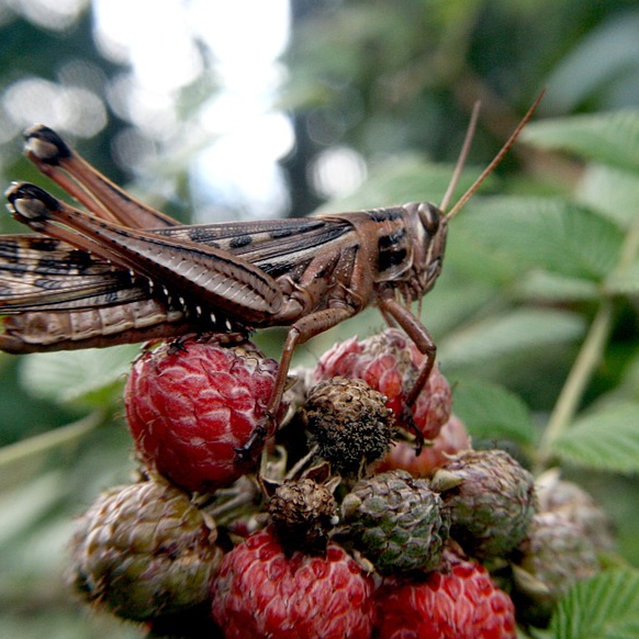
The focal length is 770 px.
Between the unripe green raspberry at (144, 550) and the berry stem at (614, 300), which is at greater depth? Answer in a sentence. Of the two, the unripe green raspberry at (144, 550) and the berry stem at (614, 300), the farther is the berry stem.
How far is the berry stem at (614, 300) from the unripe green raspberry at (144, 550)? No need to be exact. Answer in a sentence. The vector from the berry stem at (614, 300) to the unripe green raspberry at (144, 550) has a length of 7 centimetres.
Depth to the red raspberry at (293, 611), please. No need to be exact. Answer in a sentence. The distance between the lens and the red raspberry at (293, 611) is 6 centimetres.
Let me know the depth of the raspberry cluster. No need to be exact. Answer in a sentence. The image puts the raspberry cluster at a depth of 6 centimetres.
